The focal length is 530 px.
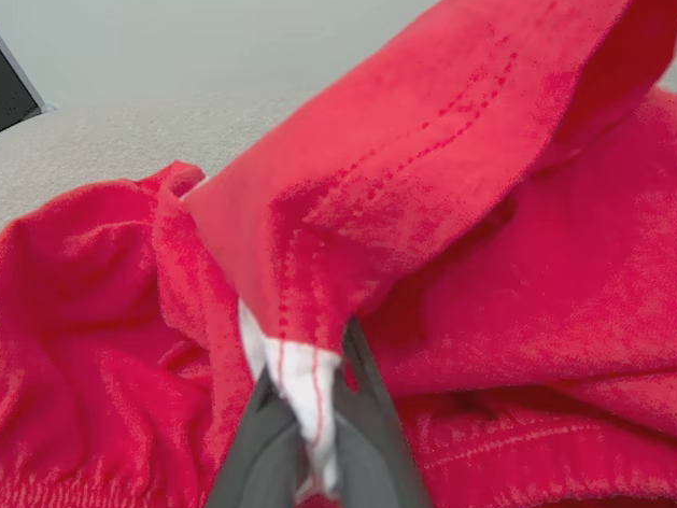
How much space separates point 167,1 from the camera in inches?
25.31

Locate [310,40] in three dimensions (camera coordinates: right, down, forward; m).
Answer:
(-0.033, -0.247, 0.605)

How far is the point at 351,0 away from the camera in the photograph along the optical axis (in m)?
0.552

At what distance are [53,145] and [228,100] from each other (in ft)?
0.550

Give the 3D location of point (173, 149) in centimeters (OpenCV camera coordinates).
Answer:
(-11.5, -7.3, 36.1)

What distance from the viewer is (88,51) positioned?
75.2cm

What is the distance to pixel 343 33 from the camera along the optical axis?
0.583m

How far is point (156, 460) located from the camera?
0.126 metres

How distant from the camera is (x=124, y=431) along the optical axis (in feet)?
0.428

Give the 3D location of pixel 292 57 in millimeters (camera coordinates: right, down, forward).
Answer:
(-57, -236, 630)

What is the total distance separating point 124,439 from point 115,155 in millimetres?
301

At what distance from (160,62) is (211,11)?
13.3cm

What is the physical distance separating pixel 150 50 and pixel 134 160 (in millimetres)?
424

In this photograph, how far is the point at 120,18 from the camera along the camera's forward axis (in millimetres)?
690

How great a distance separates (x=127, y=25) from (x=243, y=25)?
188 mm

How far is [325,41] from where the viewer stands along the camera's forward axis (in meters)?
0.598

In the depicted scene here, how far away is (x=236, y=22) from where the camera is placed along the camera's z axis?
0.628m
